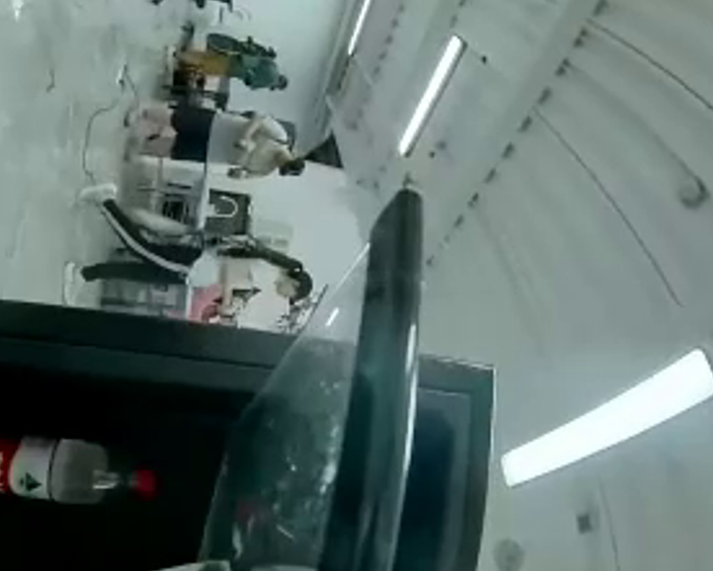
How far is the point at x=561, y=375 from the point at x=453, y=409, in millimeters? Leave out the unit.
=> 2342
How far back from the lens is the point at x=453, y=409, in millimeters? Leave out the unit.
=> 236
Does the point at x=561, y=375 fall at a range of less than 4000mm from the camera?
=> yes
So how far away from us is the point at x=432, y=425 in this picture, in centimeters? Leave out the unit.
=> 23.2
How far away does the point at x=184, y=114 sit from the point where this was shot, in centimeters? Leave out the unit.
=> 320.8
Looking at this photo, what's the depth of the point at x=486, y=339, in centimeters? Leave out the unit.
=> 290.7
